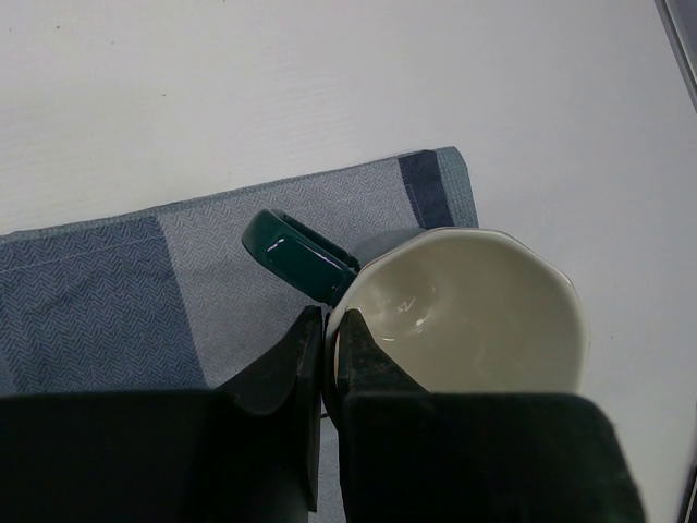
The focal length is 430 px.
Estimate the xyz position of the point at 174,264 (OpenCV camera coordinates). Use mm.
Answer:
(-101, -2, 242)

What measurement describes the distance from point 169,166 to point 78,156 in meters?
0.05

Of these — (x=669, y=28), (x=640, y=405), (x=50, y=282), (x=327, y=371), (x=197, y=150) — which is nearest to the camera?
(x=327, y=371)

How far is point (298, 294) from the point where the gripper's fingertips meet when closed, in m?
0.11

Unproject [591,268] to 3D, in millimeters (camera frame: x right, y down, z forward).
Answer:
(179, 1, 315)

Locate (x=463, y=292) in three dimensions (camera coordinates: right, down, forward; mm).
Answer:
(44, 10, 167)

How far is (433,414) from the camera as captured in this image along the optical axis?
33mm

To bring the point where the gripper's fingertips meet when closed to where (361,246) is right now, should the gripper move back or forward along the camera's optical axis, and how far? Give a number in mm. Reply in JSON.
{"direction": "forward", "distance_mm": 115}

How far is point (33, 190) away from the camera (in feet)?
0.77

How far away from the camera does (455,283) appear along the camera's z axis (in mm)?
166

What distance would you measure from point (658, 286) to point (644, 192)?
0.247 feet

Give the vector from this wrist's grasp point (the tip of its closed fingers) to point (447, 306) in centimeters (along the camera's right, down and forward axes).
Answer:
(4.5, 0.0, 2.5)

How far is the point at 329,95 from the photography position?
28.2 centimetres

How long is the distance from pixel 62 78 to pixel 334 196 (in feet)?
0.56

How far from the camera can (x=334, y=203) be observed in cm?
26.9

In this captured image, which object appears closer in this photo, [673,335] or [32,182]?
[32,182]

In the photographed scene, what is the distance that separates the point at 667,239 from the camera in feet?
1.11

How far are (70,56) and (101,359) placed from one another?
0.581 feet

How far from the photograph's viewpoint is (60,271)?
8.94 inches

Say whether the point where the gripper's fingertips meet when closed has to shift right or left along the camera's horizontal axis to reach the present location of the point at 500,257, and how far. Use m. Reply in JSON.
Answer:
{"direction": "right", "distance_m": 0.057}

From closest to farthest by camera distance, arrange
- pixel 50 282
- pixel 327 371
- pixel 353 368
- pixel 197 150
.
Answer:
pixel 353 368
pixel 327 371
pixel 50 282
pixel 197 150

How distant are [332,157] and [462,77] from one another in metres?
0.12

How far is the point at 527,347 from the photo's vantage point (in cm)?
15.1

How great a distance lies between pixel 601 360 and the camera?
1.008 feet

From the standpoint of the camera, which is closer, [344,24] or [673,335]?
[344,24]

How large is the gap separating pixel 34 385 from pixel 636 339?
0.39 m

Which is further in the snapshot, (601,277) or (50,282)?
(601,277)
